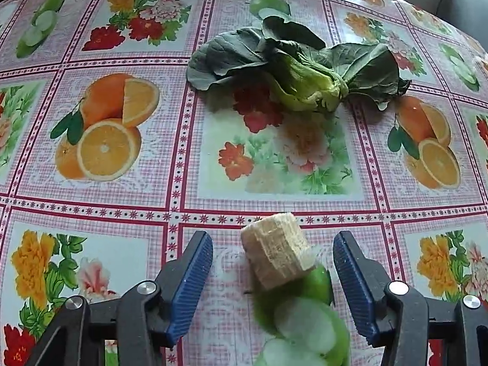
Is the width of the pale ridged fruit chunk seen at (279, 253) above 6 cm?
No.

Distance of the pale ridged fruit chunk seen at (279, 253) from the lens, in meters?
0.106 m.

